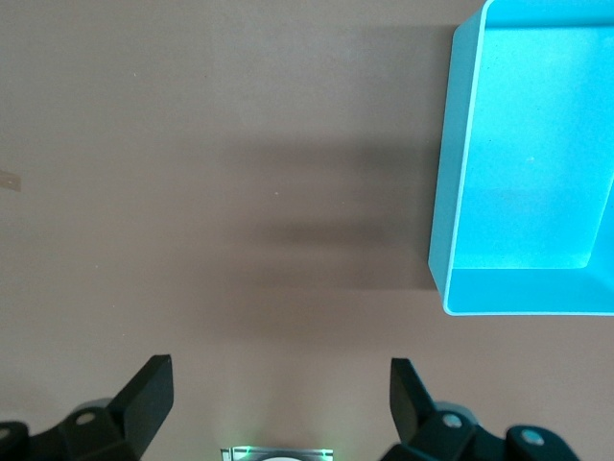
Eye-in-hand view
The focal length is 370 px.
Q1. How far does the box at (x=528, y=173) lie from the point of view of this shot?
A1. About 466 millimetres.

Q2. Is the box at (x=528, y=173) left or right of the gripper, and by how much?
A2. My estimate is 291 millimetres right.

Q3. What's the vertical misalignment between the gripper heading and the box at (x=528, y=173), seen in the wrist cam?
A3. Go 98 millimetres up.

